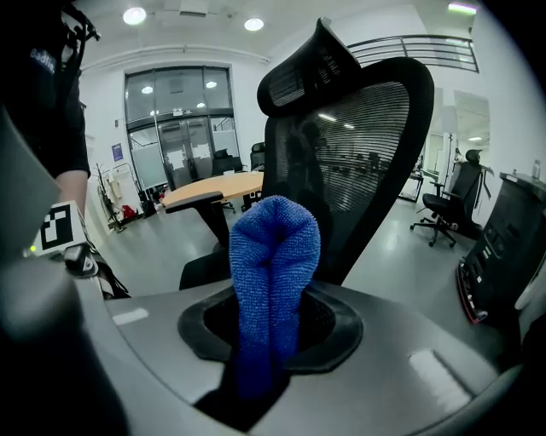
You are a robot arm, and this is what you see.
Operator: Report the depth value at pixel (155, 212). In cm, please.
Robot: 284
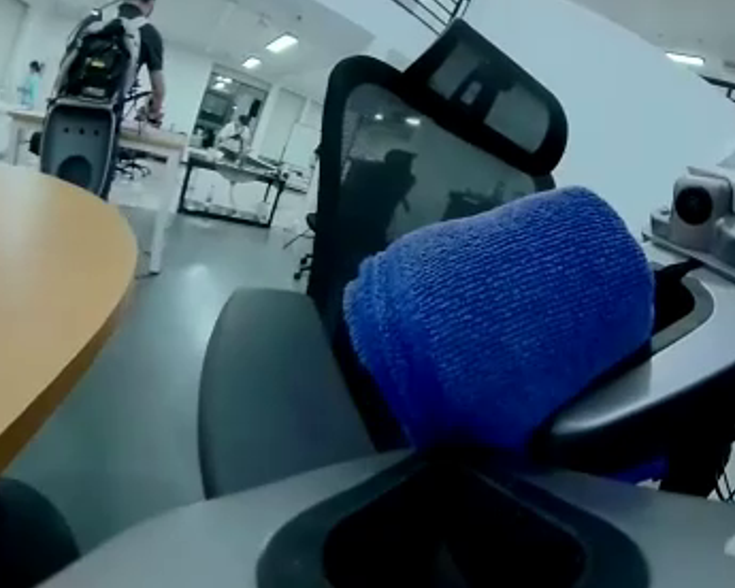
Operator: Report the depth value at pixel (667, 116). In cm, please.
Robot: 149
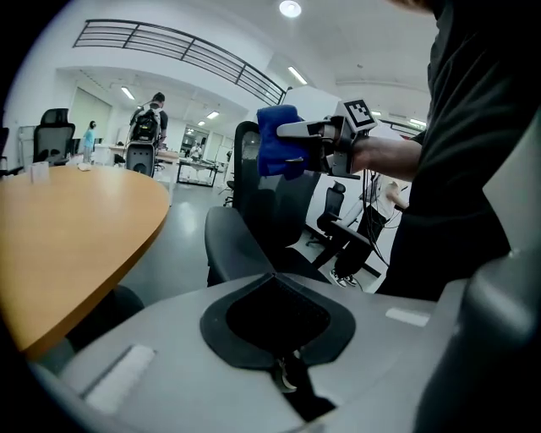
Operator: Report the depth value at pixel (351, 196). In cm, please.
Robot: 210
